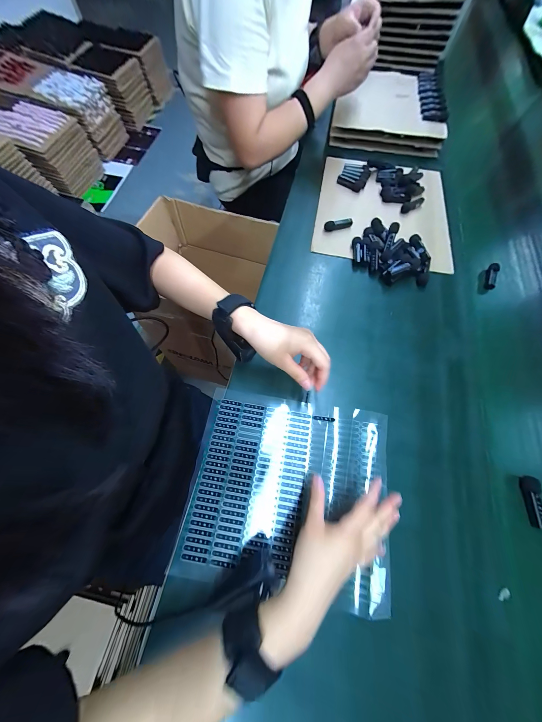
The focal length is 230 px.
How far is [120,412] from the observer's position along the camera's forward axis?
21.3cm

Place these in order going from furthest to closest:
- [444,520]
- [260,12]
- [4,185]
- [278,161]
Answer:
[278,161] → [260,12] → [444,520] → [4,185]

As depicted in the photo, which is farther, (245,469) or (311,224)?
(311,224)

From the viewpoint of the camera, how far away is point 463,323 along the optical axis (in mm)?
443

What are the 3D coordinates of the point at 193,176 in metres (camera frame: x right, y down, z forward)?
(-0.596, -1.419, 1.783)

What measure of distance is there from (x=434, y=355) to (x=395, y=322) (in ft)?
0.288

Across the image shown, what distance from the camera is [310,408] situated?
36.2 cm

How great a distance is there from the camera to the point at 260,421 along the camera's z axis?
355 mm

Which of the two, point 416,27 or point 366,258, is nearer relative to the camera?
point 366,258

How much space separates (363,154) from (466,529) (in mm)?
849

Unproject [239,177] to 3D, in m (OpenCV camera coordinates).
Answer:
(-0.104, -0.597, 0.753)

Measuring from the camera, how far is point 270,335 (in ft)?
0.890

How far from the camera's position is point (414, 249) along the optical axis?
46.8 centimetres

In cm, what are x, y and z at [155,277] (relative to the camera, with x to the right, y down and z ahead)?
(-15.5, -11.3, 31.1)

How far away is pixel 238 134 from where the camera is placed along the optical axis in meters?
0.560

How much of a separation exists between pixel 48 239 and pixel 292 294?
1.158 feet

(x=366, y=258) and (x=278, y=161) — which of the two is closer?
(x=366, y=258)

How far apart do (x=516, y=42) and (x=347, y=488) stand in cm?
217.9

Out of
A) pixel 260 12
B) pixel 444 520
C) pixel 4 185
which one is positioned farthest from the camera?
pixel 260 12

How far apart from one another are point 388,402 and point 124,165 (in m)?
2.496

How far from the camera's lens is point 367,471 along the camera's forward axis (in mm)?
320

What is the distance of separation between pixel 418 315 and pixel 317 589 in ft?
1.436

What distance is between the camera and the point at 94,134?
64.37 inches
